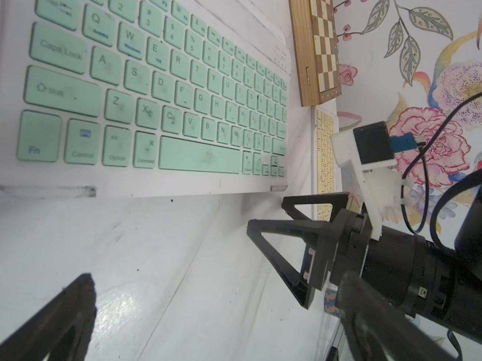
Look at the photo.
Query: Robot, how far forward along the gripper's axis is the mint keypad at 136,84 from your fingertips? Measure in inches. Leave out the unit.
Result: 3.1
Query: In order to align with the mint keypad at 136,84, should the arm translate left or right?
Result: left
